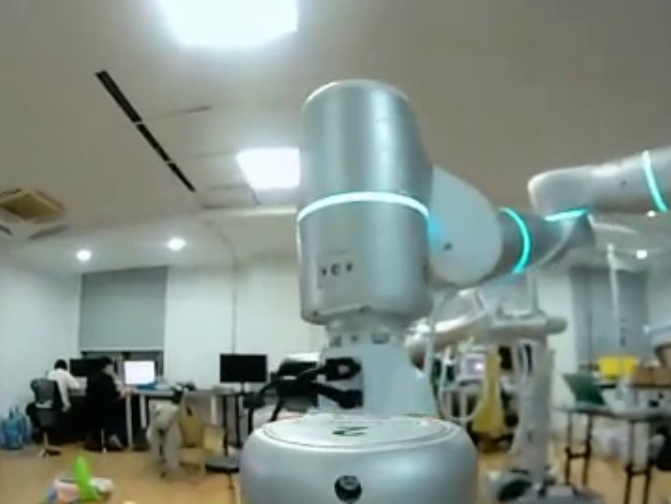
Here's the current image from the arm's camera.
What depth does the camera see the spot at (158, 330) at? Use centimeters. 483
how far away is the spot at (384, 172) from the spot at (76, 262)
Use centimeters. 568
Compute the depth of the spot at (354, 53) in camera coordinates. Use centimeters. 204
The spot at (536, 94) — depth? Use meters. 2.21
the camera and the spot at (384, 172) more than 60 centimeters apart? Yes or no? No
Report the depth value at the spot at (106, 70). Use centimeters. 188
